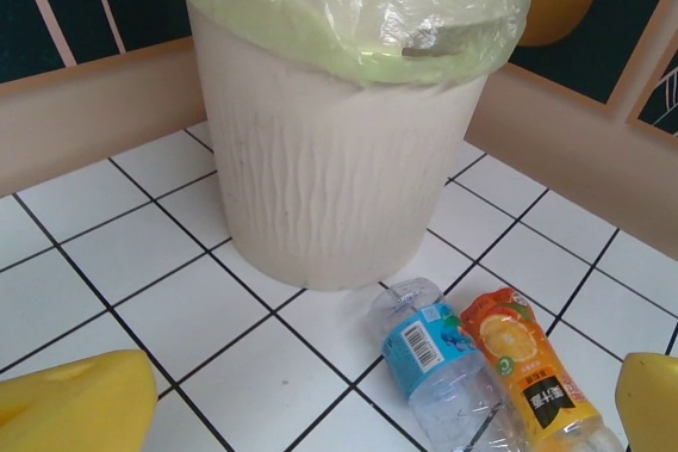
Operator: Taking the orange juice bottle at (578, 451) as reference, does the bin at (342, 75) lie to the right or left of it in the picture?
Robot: left
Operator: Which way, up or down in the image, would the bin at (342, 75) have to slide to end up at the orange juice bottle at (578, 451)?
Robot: down
